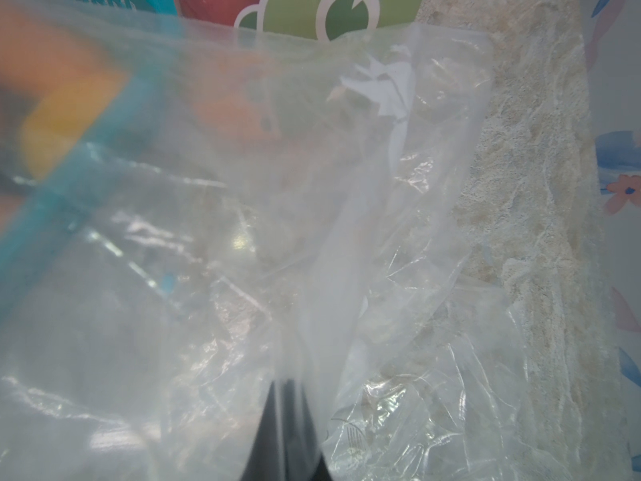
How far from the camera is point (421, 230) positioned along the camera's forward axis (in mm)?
319

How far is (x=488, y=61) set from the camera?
1.170ft

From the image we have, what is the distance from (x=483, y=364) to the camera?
32.5 centimetres

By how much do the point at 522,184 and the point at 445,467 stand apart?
317mm

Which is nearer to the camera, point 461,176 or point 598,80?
point 461,176

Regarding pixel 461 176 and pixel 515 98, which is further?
pixel 515 98

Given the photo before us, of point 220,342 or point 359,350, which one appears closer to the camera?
point 220,342

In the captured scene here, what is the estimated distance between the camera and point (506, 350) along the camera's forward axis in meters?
0.33

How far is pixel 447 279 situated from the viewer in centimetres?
32.3

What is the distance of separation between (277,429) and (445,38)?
0.42 meters

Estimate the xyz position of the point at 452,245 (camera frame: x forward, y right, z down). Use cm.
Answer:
(32.9, 14.9, 0.5)

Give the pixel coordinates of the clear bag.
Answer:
(172, 291)

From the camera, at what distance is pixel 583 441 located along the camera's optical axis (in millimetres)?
354

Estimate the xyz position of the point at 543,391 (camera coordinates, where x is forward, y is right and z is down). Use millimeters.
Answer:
(344, 256, 164)

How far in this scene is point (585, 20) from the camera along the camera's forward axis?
418 mm

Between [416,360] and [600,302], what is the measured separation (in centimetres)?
25.8

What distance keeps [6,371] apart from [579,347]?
607mm

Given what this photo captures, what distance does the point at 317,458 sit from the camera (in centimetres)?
6.3
